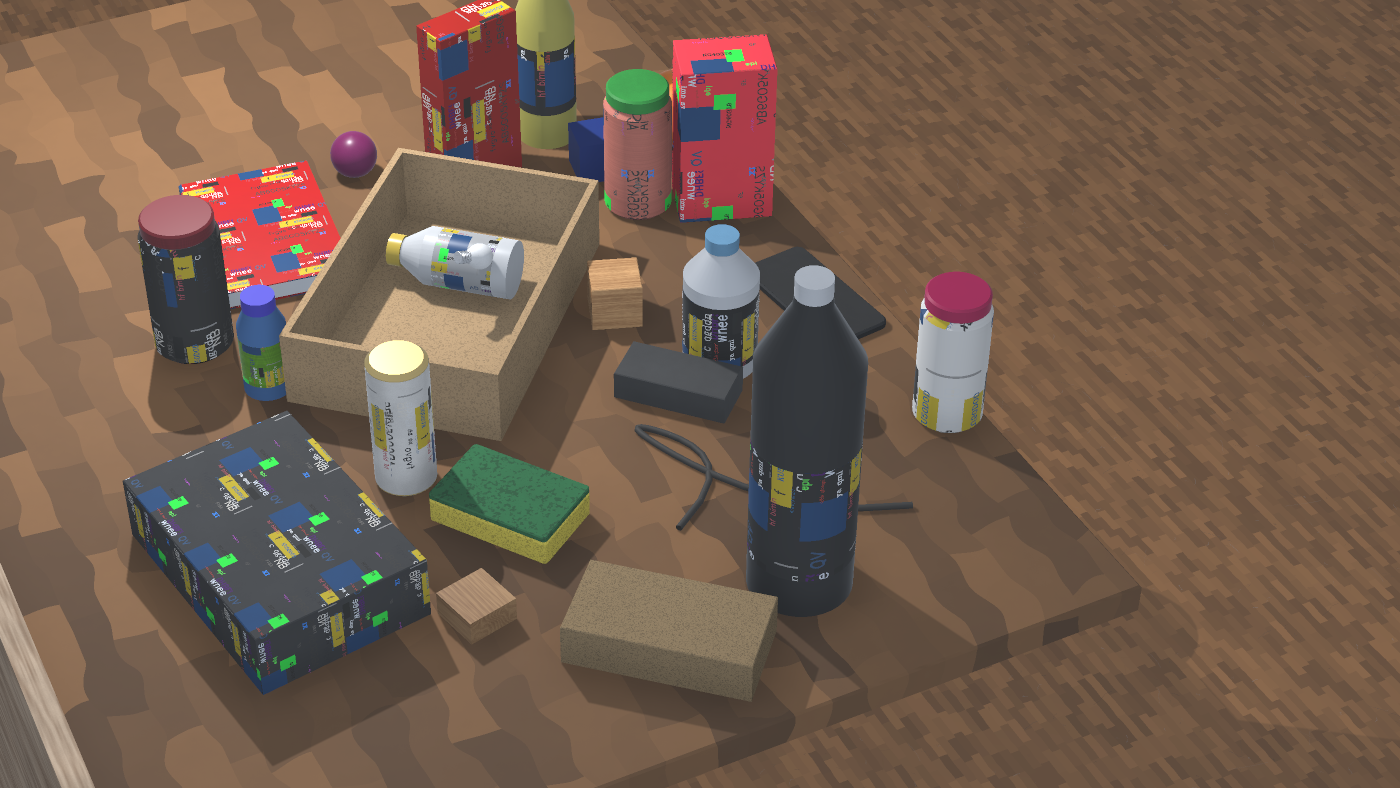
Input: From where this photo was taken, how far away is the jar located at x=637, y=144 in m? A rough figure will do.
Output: 2.4m.
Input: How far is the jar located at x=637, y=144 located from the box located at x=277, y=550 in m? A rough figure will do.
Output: 0.6m.
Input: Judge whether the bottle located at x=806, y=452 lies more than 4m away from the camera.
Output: No.
